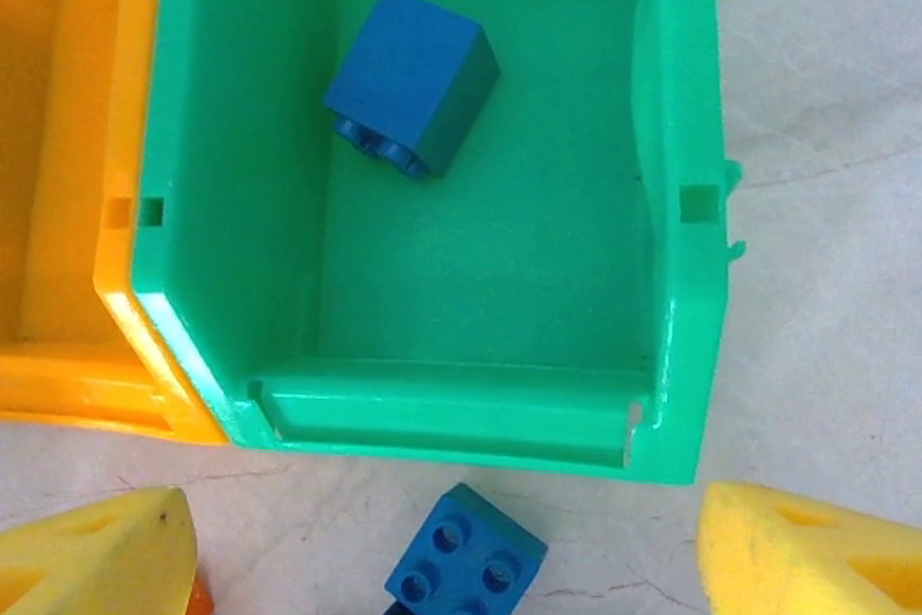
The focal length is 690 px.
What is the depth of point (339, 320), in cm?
21.5
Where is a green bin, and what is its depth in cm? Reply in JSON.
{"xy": [516, 311], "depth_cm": 20.2}
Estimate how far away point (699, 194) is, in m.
0.12
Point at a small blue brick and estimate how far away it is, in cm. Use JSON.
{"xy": [468, 565], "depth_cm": 18.0}
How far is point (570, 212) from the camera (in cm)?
20.2
